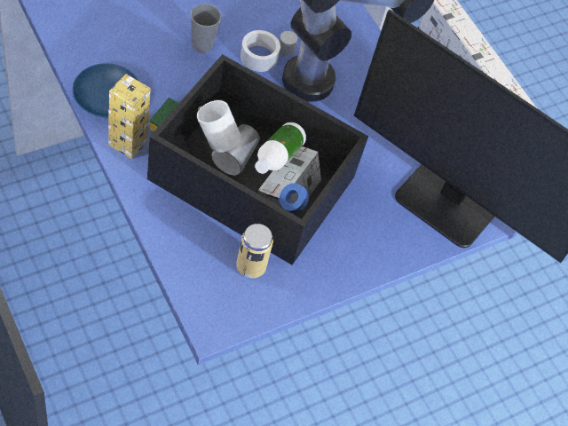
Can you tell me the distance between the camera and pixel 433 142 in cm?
246.6

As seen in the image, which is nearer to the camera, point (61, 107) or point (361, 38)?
point (361, 38)

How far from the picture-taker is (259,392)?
3.261 m

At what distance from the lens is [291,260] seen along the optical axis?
2.419 meters

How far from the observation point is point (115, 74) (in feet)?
8.633

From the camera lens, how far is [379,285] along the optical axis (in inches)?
95.98

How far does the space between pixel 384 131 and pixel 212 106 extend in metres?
0.421

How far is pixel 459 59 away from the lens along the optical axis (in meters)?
2.240

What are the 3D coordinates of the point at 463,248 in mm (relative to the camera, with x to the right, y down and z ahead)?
(426, 83, 2525)

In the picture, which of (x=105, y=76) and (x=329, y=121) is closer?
(x=329, y=121)

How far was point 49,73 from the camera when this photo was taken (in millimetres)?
3318

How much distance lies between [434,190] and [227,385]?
3.402 ft

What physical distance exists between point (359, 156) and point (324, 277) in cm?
29.8

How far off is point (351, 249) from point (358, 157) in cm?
21.5

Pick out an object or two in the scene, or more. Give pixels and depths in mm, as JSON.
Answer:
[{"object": "mug", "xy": [218, 126], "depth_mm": 2411}, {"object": "cup", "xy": [238, 153], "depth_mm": 2478}]

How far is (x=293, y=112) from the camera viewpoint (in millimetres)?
2509

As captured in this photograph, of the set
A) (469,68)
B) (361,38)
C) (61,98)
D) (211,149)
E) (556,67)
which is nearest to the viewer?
(469,68)

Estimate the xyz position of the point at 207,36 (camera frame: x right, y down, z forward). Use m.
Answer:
(-0.192, -0.441, 2.668)
